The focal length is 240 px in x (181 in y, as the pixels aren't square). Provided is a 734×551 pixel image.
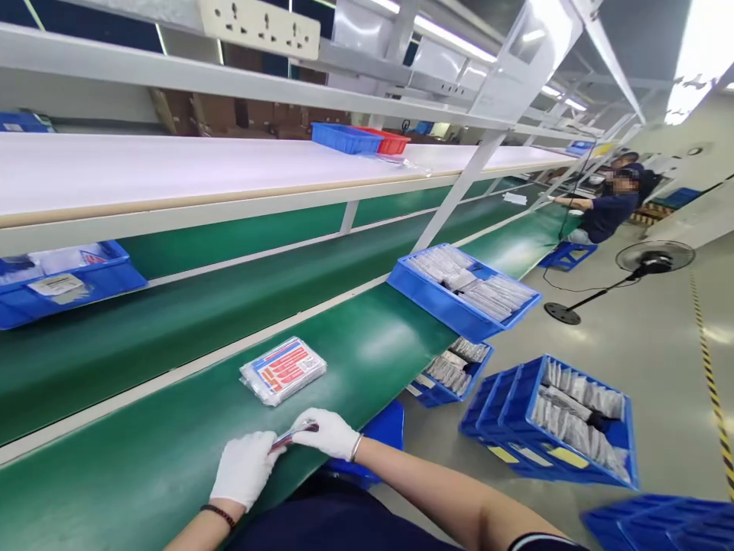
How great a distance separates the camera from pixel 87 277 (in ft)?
2.023

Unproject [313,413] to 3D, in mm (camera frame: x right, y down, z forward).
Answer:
(-101, 340, 441)

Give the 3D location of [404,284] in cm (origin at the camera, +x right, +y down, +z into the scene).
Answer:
(14.6, 4.8, 99.0)

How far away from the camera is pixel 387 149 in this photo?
30.35 inches

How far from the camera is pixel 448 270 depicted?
0.993 m

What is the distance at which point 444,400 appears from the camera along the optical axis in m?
1.247

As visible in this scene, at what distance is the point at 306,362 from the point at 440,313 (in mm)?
546

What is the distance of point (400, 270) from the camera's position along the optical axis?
0.980m

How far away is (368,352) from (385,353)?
0.181 ft

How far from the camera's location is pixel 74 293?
611mm

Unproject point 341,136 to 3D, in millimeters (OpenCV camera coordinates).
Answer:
(-72, -509, 670)

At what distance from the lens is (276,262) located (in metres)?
1.033

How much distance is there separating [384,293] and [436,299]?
209 millimetres

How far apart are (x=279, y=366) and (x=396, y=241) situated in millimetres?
1225

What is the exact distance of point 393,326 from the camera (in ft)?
2.907

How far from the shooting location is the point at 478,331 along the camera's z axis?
2.789 feet

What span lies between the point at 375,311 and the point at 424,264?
0.302 metres
